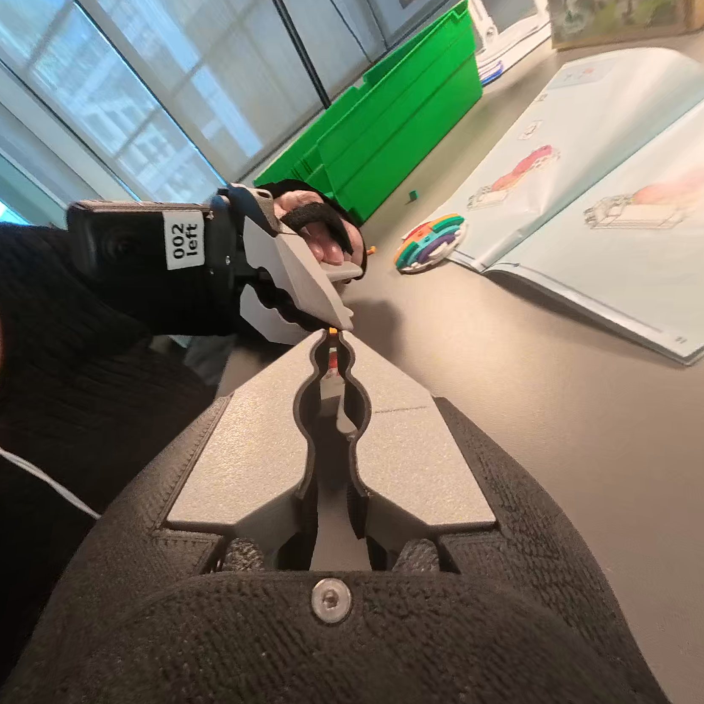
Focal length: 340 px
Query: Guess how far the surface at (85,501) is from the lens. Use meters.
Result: 0.232 meters
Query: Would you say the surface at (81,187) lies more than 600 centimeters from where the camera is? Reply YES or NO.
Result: NO
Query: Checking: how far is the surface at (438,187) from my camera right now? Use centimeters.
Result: 37.2 centimeters
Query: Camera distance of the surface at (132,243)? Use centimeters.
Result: 20.7 centimeters
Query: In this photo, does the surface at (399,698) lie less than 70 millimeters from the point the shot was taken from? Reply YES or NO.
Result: YES
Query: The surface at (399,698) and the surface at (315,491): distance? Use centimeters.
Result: 15.3 centimeters
